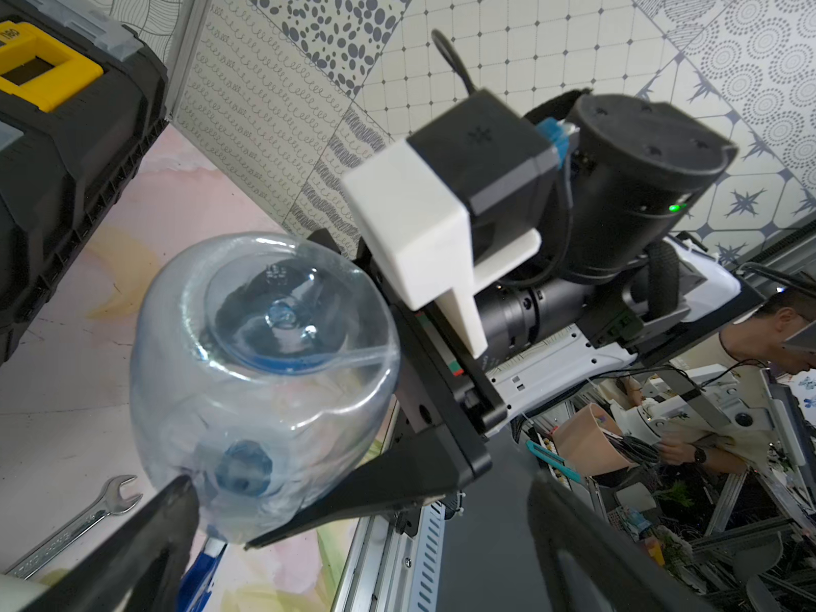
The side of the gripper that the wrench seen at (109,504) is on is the left.
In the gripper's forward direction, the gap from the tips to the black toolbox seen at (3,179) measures 17.1 centimetres.
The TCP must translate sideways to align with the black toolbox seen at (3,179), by 23.5 centimetres to the left.
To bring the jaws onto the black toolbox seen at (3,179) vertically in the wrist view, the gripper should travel 5.1 centimetres up.
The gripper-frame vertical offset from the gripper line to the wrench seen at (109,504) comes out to 19.6 centimetres down.
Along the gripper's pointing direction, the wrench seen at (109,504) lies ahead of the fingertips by 12.7 centimetres.
